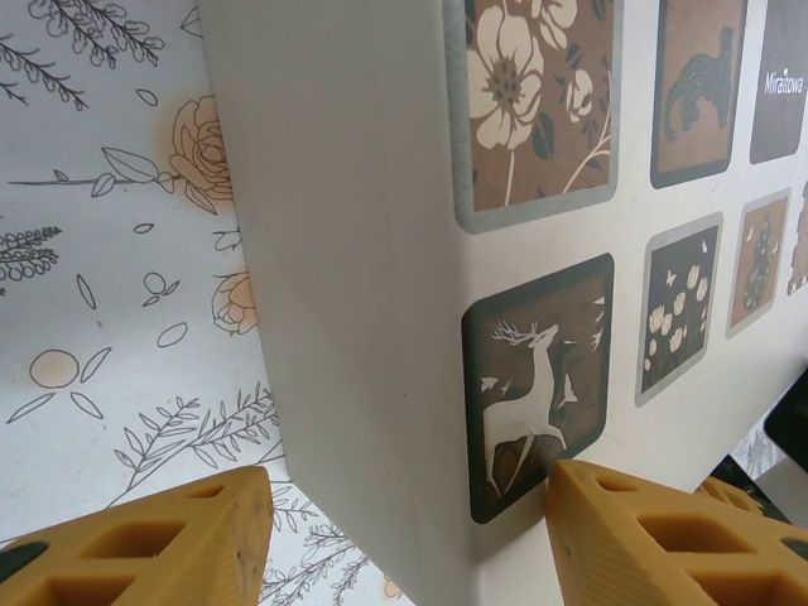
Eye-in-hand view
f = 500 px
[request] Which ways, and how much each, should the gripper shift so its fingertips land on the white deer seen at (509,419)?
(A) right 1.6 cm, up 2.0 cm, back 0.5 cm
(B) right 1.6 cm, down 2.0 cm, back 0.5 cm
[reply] (A)
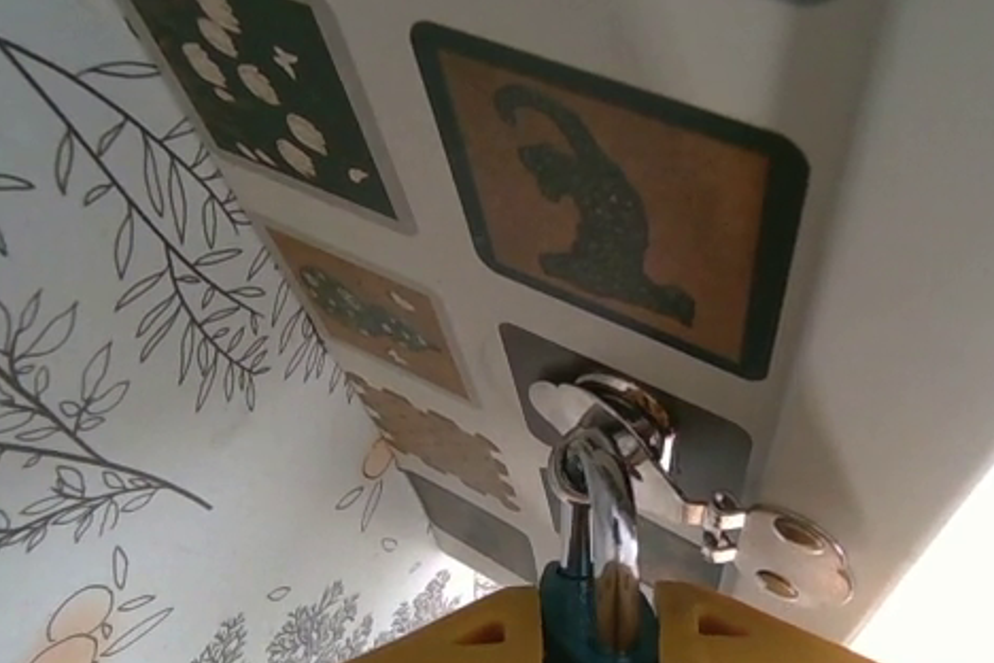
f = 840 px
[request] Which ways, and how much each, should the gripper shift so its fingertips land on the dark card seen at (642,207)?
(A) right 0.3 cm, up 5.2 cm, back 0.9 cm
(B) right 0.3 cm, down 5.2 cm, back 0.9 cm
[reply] (A)
